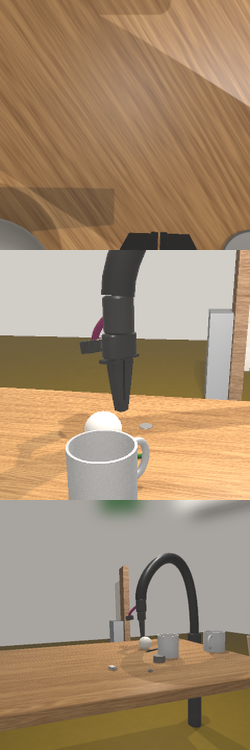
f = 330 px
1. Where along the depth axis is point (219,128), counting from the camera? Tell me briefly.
I'd estimate 13.3cm.
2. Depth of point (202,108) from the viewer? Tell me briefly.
Roughly 13.3cm.
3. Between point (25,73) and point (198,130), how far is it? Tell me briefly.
Best guess: 7.3cm.
